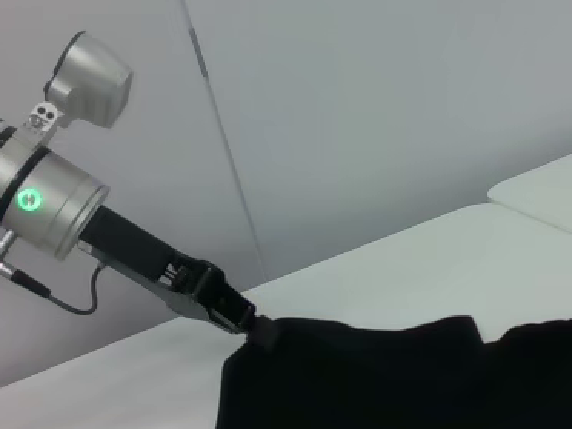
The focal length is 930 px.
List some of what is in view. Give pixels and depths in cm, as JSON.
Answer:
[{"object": "white panelled wall", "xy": [385, 19], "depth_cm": 85.8}]

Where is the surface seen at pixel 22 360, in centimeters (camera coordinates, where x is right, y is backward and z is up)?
(-23.4, -85.8, -13.0)

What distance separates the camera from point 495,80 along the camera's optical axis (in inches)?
35.48

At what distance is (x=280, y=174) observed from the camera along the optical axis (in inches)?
34.85

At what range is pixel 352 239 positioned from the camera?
3.022 ft

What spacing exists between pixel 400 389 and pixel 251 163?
343mm

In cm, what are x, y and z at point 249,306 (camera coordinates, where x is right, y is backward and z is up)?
(-2.5, -66.0, -6.5)

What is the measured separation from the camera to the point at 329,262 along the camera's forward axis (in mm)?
838

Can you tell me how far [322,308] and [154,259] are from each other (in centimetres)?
19.0

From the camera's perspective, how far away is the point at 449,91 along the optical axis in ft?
2.935

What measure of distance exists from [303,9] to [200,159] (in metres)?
0.166

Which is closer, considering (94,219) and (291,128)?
(94,219)

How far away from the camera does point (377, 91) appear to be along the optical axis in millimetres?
879

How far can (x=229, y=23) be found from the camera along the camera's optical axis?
0.831 m

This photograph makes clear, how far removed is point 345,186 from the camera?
903mm

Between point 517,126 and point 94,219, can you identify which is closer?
point 94,219

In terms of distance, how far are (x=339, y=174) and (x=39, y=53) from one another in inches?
11.51

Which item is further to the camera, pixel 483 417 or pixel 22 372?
pixel 22 372
